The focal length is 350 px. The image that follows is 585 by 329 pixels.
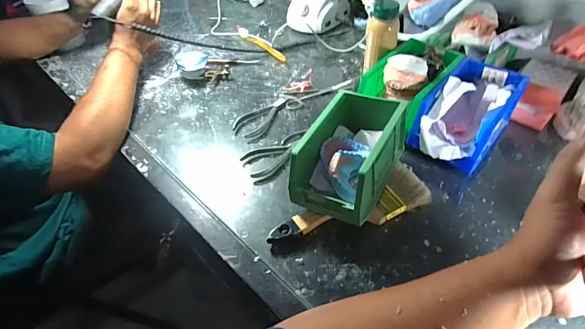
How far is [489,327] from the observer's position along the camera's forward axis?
0.983 ft

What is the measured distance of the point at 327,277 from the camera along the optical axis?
1.394 feet

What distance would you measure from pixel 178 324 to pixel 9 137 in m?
0.82

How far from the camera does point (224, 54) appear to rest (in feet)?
2.53

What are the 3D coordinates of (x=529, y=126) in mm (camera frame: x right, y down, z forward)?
(382, -60, 571)

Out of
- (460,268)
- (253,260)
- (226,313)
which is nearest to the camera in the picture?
(460,268)

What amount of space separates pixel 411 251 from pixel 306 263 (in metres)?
0.13

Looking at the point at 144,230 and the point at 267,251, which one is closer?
the point at 267,251

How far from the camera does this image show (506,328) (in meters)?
0.30

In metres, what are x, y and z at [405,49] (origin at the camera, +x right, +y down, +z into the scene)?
(0.194, -0.198, 0.610)

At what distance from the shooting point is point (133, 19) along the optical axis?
2.066 ft

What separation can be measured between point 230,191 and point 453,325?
1.106 ft

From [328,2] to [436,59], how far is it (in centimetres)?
32.1

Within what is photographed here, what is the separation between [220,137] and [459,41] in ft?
1.46

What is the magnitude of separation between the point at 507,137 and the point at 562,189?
300 mm

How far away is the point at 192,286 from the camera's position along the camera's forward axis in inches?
44.33

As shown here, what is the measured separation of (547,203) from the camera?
0.979 ft

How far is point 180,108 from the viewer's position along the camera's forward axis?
65.3cm

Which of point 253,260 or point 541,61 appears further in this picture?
point 541,61

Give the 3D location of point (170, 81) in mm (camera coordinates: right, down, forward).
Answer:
(-245, -166, 710)

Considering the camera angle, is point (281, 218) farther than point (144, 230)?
No

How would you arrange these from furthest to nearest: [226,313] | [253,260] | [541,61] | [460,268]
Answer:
1. [226,313]
2. [541,61]
3. [253,260]
4. [460,268]

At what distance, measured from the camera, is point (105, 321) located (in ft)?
3.58
